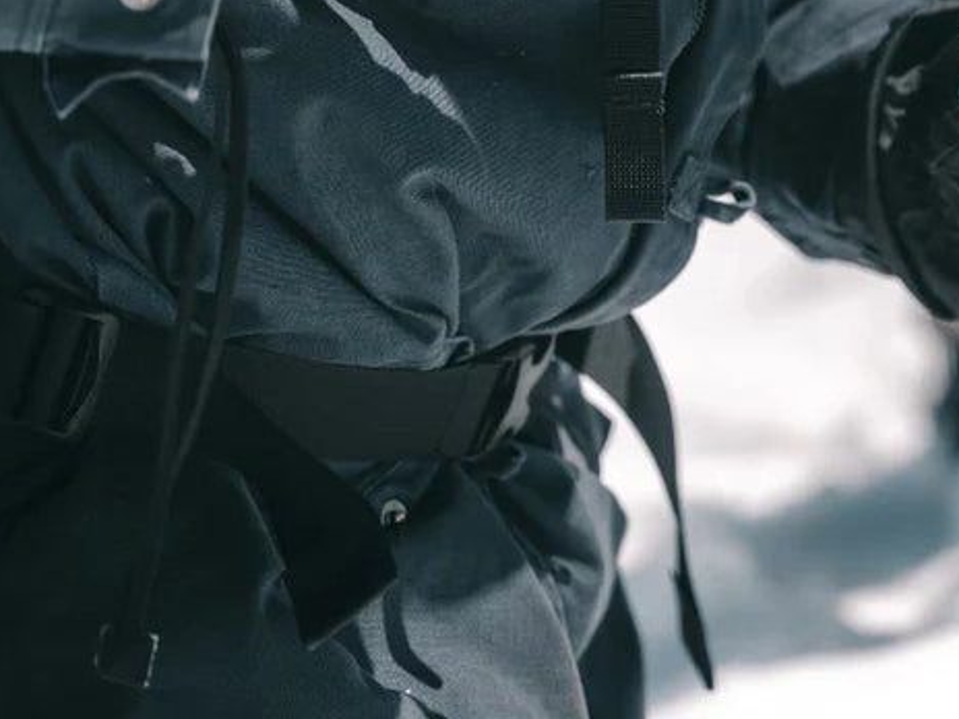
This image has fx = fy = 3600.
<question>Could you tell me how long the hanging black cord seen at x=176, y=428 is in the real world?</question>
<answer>0.27 meters.</answer>
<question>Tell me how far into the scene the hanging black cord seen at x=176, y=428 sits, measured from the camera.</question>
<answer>1.52 meters.</answer>
